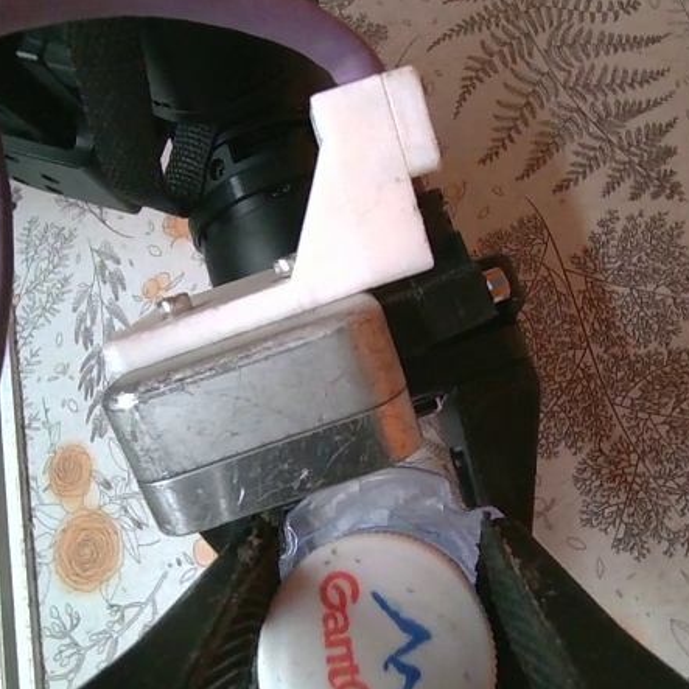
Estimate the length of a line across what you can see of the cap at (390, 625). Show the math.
Physical span ≈ 3.0 cm
Opposite edges: (265, 625), (487, 625)
Apparent span = 487 − 265 = 222 px
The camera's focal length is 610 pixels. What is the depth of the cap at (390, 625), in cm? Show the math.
Distance = focal length × physical span / apparent span = 610 × 3.0 / 222 = 8.2 cm
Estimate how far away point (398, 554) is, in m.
0.08
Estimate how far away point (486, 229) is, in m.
0.28
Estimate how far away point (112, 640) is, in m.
0.28
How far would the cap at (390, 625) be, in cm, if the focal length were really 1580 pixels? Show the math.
Distance = focal length × physical span / apparent span = 1580 × 3.0 / 222 = 21.4 cm
